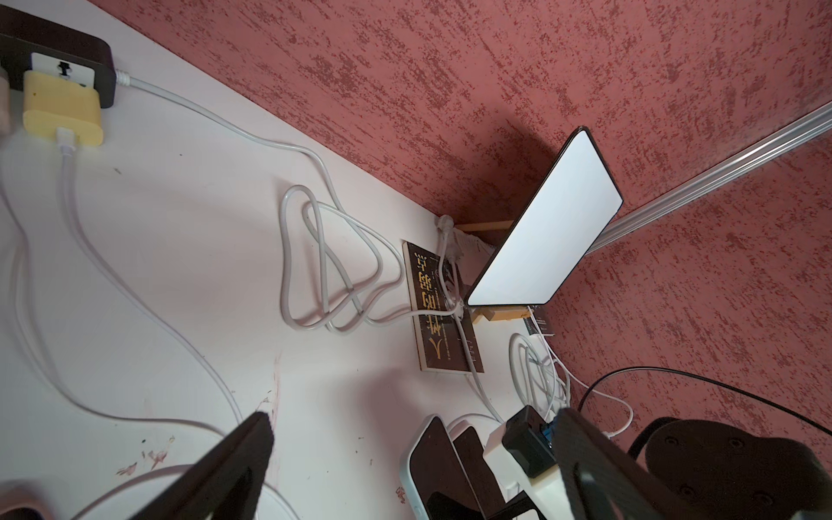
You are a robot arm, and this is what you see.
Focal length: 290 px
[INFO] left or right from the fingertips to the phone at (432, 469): Right.
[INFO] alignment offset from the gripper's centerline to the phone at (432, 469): Right 2 centimetres / down 17 centimetres.
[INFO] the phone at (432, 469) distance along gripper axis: 8 centimetres.
